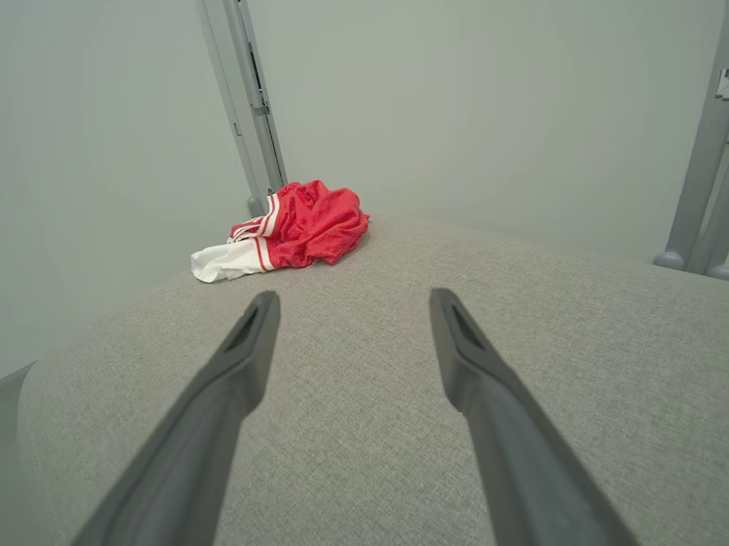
camera range to point (264, 497) (meters):
0.214
camera range to point (302, 42) (meters):
0.910
camera range to point (453, 277) (meters):
0.369
camera range to point (269, 70) (meters):
1.031
camera range to point (705, 523) (meters):
0.170
